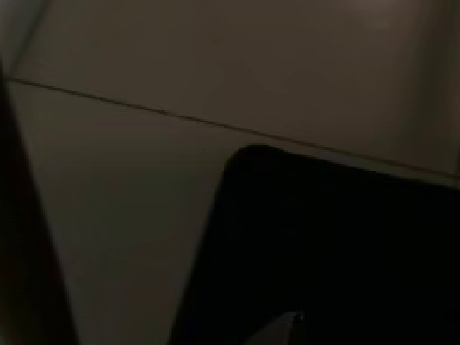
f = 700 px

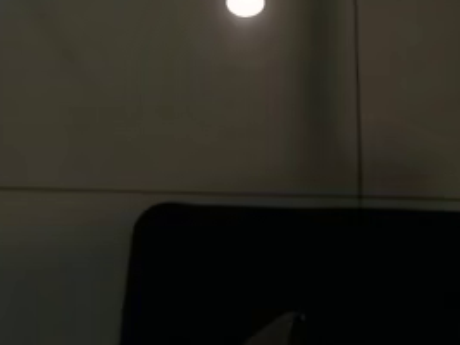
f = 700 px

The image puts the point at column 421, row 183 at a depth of 830 mm.
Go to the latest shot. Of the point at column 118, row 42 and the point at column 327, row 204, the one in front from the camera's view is the point at column 327, row 204.
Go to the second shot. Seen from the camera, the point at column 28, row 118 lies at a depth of 918 mm.
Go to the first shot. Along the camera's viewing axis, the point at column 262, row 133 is 851 mm out.
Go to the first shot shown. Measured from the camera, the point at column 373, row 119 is 842 mm away.
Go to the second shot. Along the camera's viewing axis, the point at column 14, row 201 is 872 mm out.
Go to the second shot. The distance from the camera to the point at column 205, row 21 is 981 mm.
